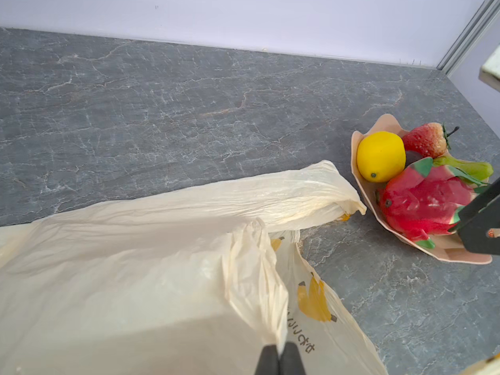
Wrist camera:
### What's the depth of the lemon in this frame (centimetres)? Tell me briefly.
Its depth is about 37 cm.

### To grasp the lemon, what opening width is needed (centimetres)? Tell me briefly.
About 7 cm across.

